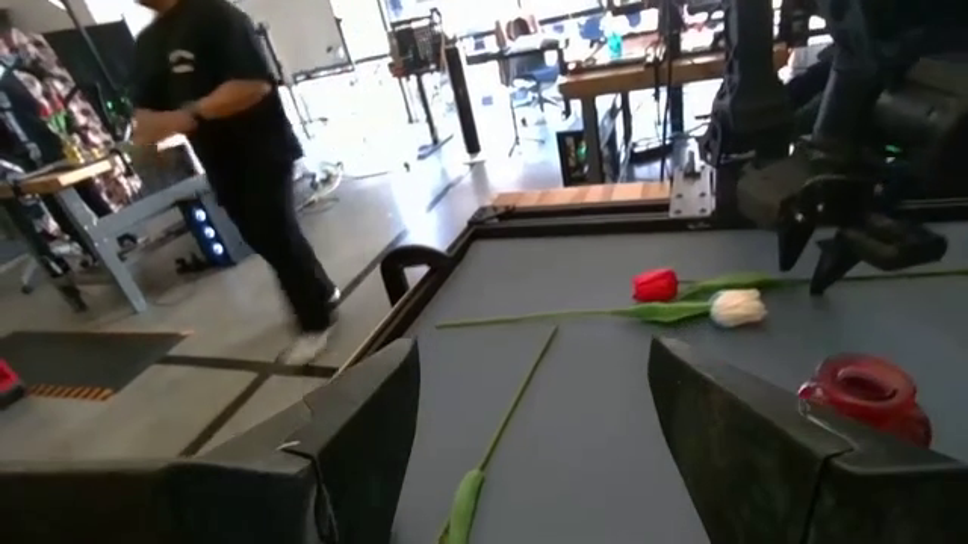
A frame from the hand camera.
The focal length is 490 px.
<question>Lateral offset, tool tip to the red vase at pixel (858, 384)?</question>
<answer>From here, 15.5 centimeters right.</answer>
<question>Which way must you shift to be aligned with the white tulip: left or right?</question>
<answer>Confirmed: right.</answer>
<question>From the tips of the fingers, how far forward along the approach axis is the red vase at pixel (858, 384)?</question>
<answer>Approx. 9.2 centimeters.</answer>
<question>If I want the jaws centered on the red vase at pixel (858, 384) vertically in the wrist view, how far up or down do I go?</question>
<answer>Moving 6.4 centimeters down aligns it.</answer>
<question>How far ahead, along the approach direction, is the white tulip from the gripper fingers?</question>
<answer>Around 30.7 centimeters forward.</answer>
